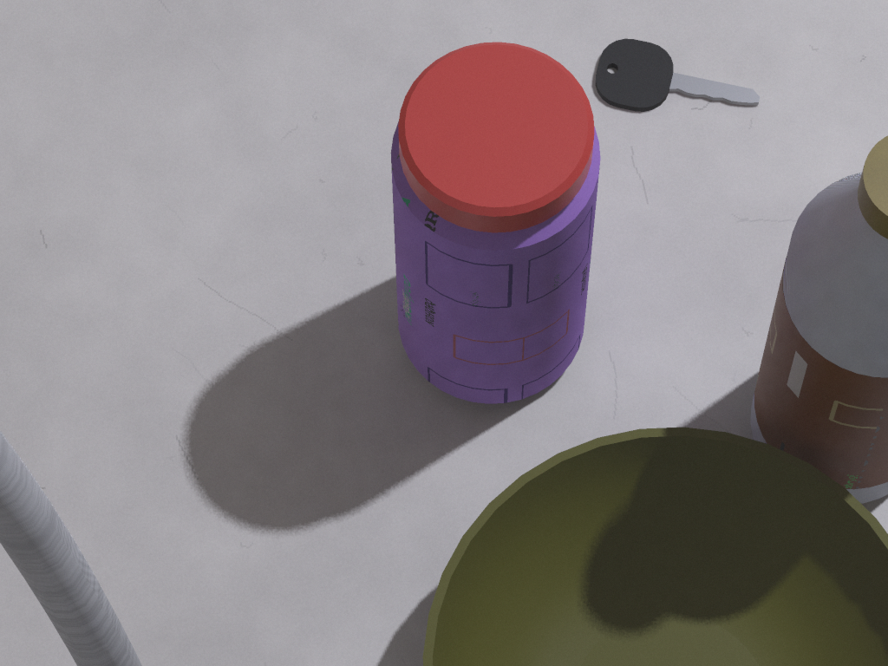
The distance of the point at (x=543, y=598) from the jar at pixel (x=493, y=220) is about 150 mm.
Taking the point at (x=871, y=307) as the reference, the point at (x=817, y=29) is farther away by 198 mm.
Measured in 3D, the distance from the key at pixel (x=655, y=79) to the point at (x=606, y=176) is 41 mm.
Between the key at pixel (x=655, y=79) and the jar at pixel (x=493, y=220), the more distant from the lens is the key.
Measured from the camera, the point at (x=606, y=176) is 1050 mm away.
Along the camera's viewing axis, the point at (x=543, y=598) is 976 mm out.
